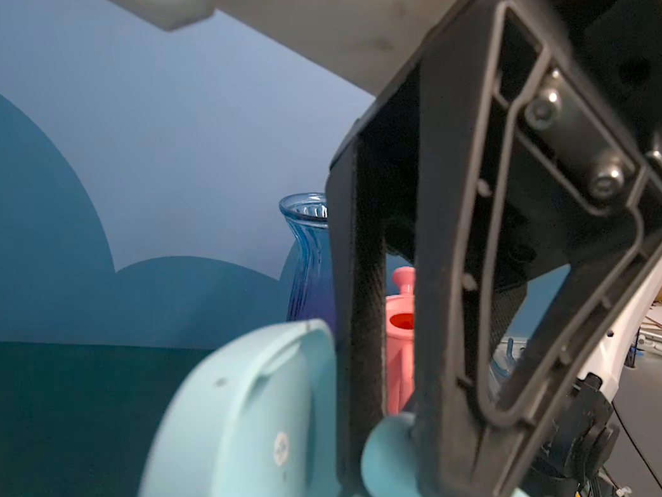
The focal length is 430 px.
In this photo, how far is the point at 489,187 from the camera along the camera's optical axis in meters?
0.077

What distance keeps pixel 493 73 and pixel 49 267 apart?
69.9 cm

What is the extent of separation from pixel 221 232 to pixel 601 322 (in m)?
0.591

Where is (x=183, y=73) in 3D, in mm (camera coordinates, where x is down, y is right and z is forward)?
(-187, -161, 574)

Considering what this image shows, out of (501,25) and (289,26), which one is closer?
(501,25)

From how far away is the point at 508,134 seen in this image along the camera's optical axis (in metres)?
0.077

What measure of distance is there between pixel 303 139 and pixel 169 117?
156mm

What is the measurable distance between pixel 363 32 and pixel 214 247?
0.563 m

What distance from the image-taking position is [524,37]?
7.6 centimetres

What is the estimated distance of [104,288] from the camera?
66.6 cm

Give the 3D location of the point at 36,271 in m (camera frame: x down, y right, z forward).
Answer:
(0.033, -0.367, 0.660)

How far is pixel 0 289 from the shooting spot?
66.8 centimetres

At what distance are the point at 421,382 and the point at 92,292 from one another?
26.78 inches

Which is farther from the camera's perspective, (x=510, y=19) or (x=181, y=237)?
(x=181, y=237)

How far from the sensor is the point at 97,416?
0.512 meters

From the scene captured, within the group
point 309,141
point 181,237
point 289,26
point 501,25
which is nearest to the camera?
point 501,25

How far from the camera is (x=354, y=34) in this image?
0.105 meters

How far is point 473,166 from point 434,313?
25mm

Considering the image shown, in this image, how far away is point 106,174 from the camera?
616mm

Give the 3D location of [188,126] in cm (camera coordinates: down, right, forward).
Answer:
(-13.5, -16.4, 59.2)

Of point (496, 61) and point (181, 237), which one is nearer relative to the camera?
point (496, 61)

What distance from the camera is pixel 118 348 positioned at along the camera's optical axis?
2.088 feet

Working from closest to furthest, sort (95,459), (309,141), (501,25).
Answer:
1. (501,25)
2. (95,459)
3. (309,141)
